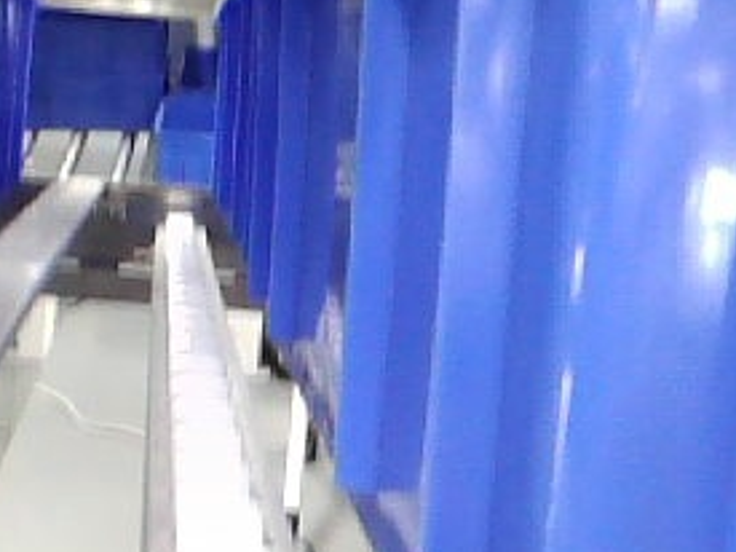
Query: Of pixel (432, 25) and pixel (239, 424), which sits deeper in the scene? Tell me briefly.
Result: Pixel (239, 424) is farther.
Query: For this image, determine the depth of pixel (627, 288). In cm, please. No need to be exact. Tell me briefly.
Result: It's about 19 cm away.
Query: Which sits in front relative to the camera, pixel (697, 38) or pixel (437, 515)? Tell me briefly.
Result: That's pixel (697, 38).
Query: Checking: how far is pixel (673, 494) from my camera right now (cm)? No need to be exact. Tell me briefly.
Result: It's roughly 20 cm from the lens.
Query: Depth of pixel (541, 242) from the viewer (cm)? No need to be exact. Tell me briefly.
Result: 21 cm, roughly.
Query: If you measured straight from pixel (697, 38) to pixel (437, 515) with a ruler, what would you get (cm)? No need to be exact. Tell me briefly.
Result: My estimate is 9 cm.
